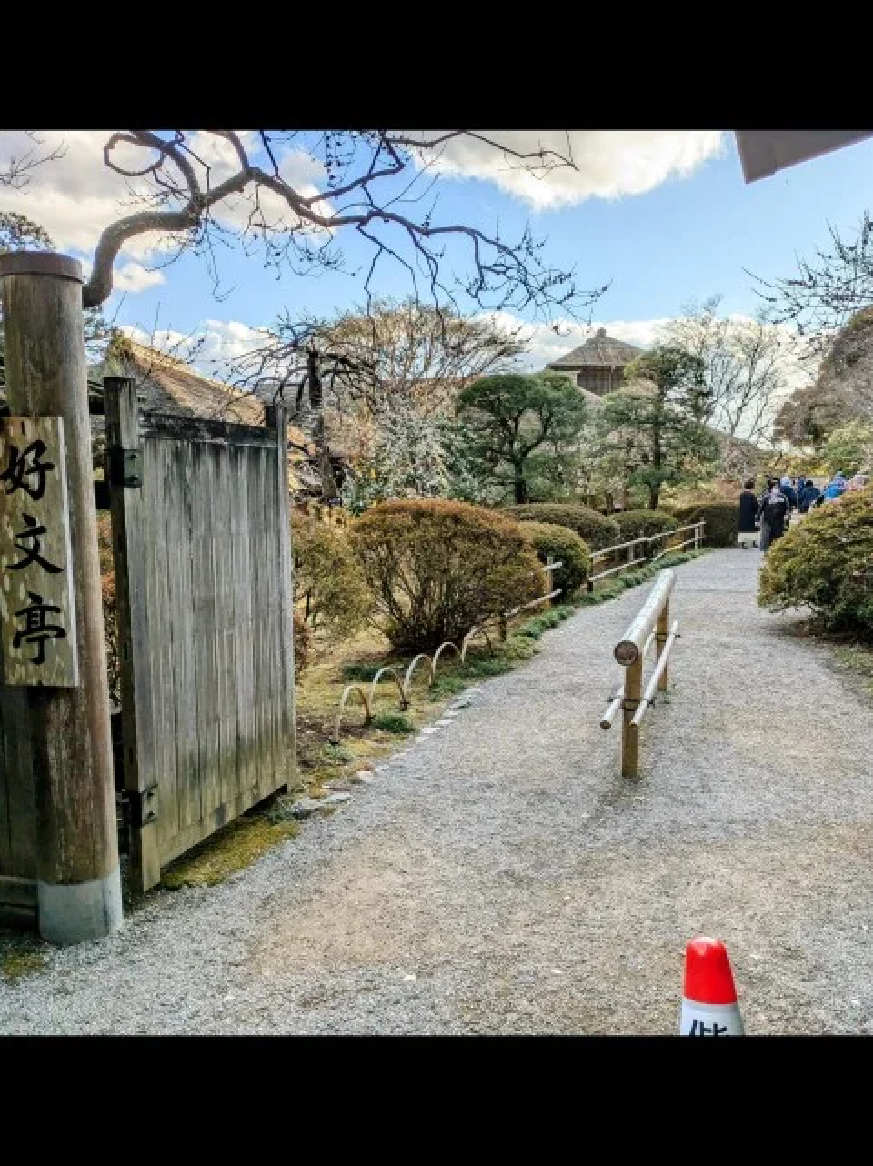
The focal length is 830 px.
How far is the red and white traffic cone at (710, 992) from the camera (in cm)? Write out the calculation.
Edges: (711, 938), (710, 1036)
True size: about 24.6 cm
Apparent size = sqrt((711 - 710)^2 + (1036 - 938)^2) = 98 px
Distance from the camera = focal length * true size / apparent size = 830 * 24.6 / 98 = 208.3 cm
